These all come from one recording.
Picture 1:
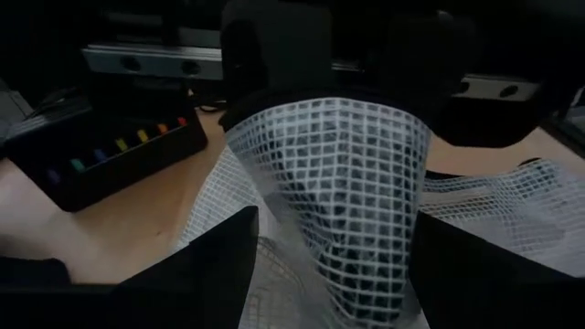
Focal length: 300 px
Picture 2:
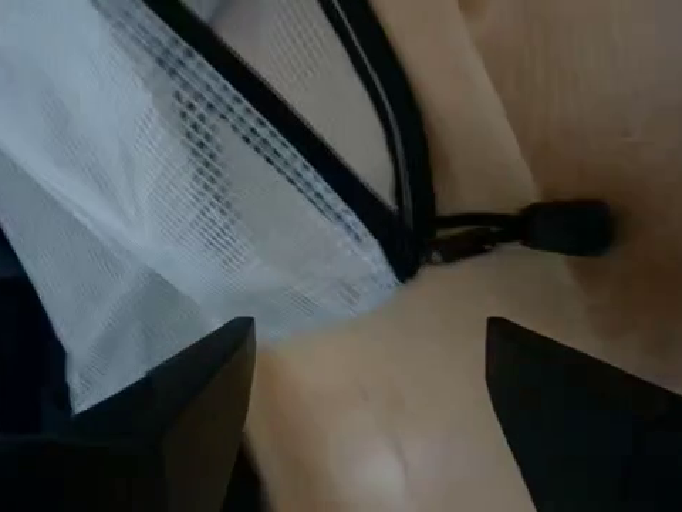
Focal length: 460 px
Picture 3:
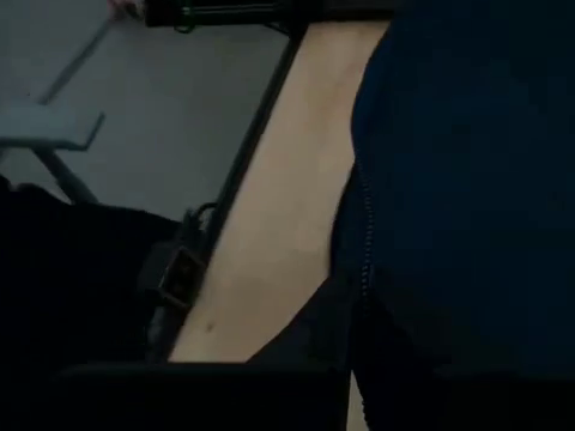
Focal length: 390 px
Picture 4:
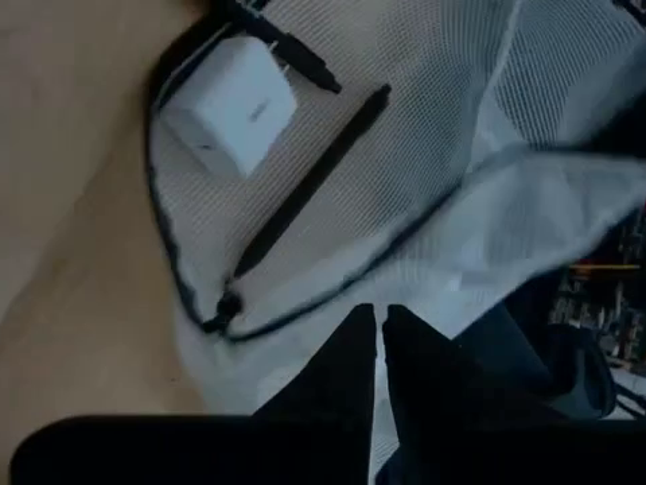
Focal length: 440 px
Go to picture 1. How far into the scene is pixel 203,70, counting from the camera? Pixel 203,70 appears at a camera distance of 105 mm.
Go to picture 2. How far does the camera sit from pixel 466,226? Pixel 466,226 appears at a camera distance of 126 mm.
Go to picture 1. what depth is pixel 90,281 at The camera is separated from pixel 90,281 by 260 mm.
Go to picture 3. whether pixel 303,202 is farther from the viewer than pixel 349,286 yep
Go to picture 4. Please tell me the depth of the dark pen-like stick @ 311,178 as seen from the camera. The dark pen-like stick @ 311,178 is at a depth of 248 mm.
